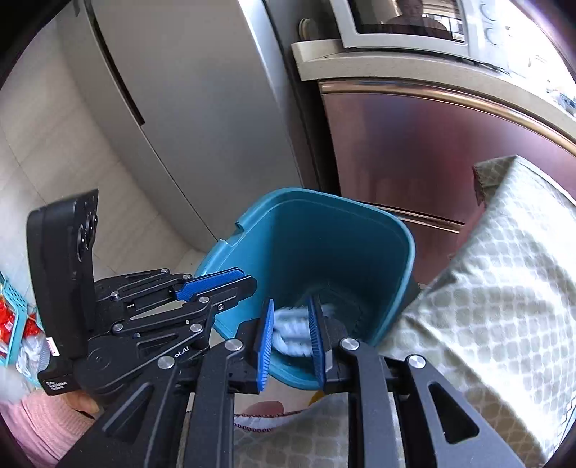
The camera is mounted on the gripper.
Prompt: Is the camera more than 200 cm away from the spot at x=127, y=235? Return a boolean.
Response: False

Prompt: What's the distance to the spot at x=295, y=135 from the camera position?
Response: 40.0 cm

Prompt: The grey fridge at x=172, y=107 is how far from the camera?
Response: 41.2 cm

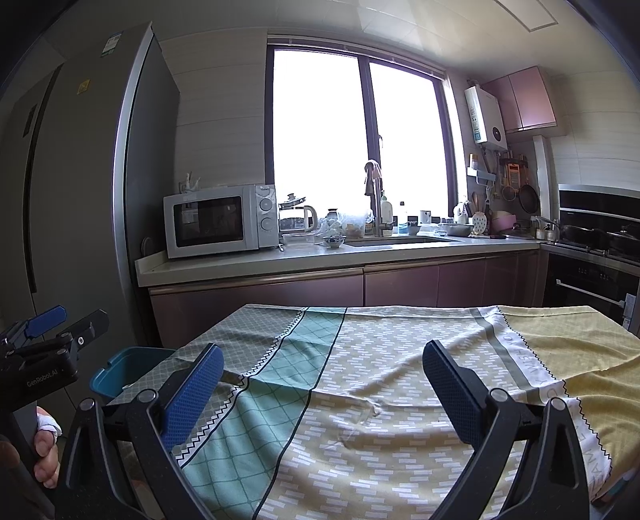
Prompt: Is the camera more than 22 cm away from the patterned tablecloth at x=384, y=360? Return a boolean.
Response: True

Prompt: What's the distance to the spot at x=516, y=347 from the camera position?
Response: 30.3 cm

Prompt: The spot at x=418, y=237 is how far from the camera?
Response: 137.6 cm

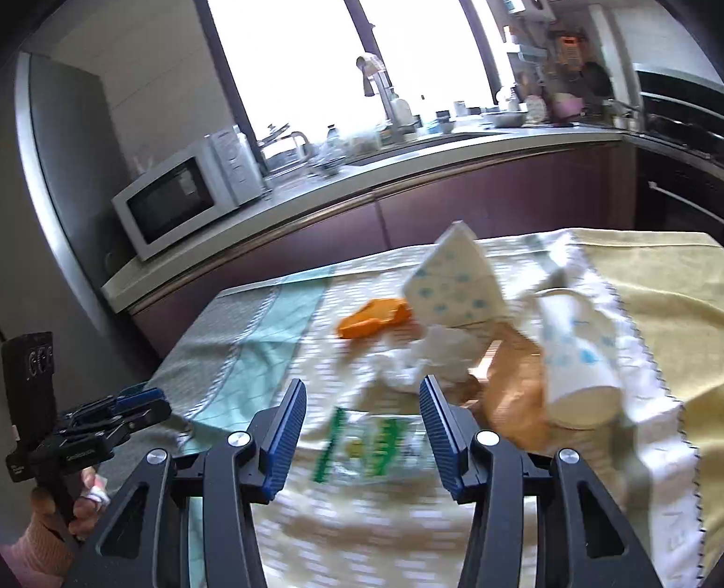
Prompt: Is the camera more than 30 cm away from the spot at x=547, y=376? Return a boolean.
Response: False

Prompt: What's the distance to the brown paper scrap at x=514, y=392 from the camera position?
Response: 16.1 cm

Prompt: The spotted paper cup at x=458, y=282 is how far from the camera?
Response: 23.0 cm

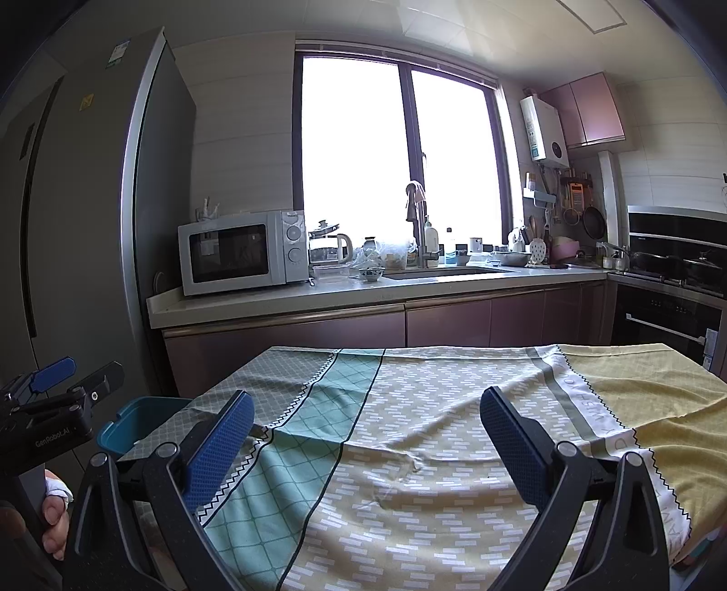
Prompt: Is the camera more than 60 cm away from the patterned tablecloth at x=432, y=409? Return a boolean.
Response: False

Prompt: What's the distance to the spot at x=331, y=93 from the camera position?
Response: 121.9 cm

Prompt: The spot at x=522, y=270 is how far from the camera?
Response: 117.6 cm

